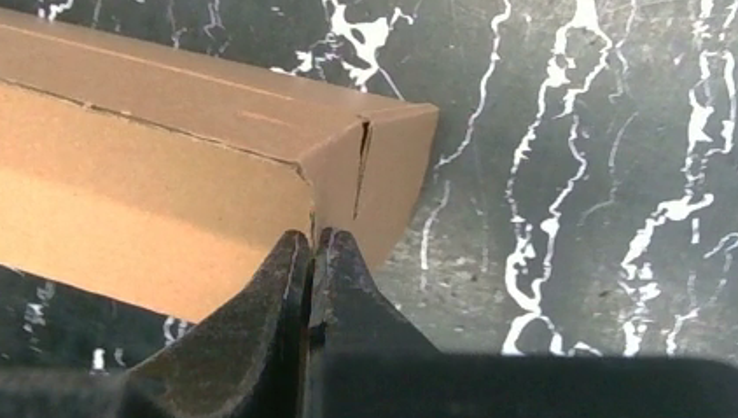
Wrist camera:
**Question:** What's the distance from my viewpoint to pixel (476, 163)?
a. 112cm
b. 36cm
c. 63cm
**Answer:** b.

**Question:** What's the distance to pixel (691, 163) from the camera position?
a. 34cm
b. 61cm
c. 195cm
d. 109cm
**Answer:** a.

**Question:** Tell me the distance from the camera to pixel (294, 20).
a. 36cm
b. 71cm
**Answer:** a.

**Question:** What distance separates pixel (455, 34) from the camera?
a. 21cm
b. 35cm
c. 59cm
d. 99cm
**Answer:** b.

**Question:** Compute the depth of pixel (709, 233) in camera coordinates.
a. 19cm
b. 34cm
**Answer:** b.

**Question:** In this photo, does pixel (452, 53) lie less than 60cm from the point the shot was taken from?
a. Yes
b. No
**Answer:** a.

**Question:** What depth would a depth sensor at the camera report for pixel (422, 202)?
a. 77cm
b. 36cm
**Answer:** b.

